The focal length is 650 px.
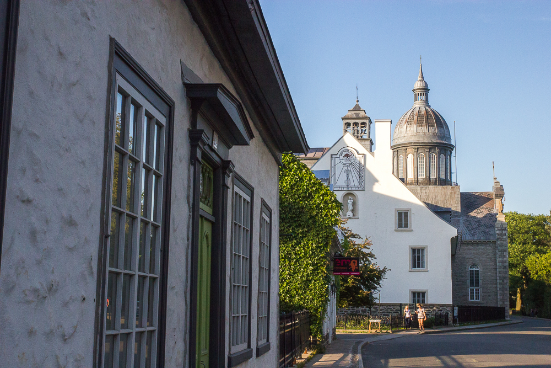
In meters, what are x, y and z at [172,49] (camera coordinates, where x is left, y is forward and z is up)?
(0.80, 5.02, 1.04)

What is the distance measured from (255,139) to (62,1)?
6.00 metres

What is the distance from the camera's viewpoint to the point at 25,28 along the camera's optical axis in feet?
9.08

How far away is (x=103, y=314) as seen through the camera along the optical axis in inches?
140

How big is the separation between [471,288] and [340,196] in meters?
20.8

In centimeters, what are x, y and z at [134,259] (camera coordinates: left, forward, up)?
(89, 406, -47)

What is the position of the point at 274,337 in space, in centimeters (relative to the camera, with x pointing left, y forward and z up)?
(2, 1063, -252)

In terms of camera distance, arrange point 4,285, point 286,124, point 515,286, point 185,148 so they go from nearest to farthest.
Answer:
point 4,285
point 185,148
point 286,124
point 515,286

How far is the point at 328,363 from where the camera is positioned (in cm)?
1531

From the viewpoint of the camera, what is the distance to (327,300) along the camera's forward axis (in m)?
19.3

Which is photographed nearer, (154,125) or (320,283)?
(154,125)

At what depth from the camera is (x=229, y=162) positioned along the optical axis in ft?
22.2

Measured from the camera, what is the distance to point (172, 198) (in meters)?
4.94

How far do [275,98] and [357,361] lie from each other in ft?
31.9

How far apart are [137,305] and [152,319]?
1.07 ft

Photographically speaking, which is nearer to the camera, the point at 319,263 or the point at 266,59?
the point at 266,59

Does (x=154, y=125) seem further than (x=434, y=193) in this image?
No

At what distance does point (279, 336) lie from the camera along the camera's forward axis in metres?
11.2

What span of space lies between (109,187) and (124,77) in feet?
2.34

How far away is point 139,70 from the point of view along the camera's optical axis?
4.15 meters

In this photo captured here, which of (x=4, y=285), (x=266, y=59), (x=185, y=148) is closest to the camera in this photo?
(x=4, y=285)

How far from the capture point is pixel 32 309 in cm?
280

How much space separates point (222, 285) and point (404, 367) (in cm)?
1032
